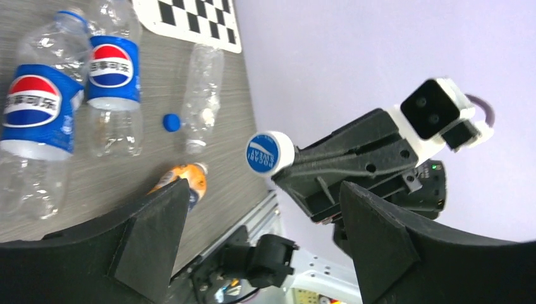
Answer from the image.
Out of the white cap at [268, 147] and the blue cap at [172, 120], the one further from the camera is the blue cap.
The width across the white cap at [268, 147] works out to 3.2 centimetres.
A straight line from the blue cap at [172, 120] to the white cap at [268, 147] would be 32.7 centimetres long.
